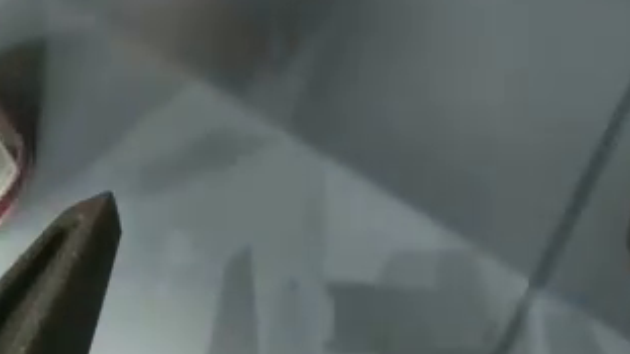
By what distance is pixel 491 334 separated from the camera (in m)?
0.238

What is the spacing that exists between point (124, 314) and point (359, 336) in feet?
0.267

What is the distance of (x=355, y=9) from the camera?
0.301 metres

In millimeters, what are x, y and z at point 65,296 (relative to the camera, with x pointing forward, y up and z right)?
(99, -18, -37)

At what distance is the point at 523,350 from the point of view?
0.775 ft

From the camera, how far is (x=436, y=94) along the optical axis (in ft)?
0.935

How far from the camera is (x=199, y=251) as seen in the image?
0.778ft

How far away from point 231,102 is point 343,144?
0.048 metres

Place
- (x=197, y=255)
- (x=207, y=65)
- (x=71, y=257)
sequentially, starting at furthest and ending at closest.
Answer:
(x=207, y=65)
(x=197, y=255)
(x=71, y=257)

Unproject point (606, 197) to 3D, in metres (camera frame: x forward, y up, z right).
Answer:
(0.273, -0.009, 0.122)

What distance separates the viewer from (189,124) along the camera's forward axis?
261mm

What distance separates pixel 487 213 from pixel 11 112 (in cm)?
18.7

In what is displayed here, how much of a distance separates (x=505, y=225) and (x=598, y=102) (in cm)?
8.3

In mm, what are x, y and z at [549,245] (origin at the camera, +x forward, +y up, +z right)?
(259, -28, 94)

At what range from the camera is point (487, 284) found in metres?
0.247

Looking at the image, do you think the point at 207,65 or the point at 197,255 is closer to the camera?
the point at 197,255

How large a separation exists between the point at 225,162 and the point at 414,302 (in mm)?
89

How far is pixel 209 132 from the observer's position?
26.1 centimetres

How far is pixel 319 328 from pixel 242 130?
3.33 inches

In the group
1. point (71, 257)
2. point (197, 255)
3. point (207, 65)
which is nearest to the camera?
point (71, 257)

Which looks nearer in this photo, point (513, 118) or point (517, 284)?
point (517, 284)

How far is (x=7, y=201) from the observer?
23.0cm
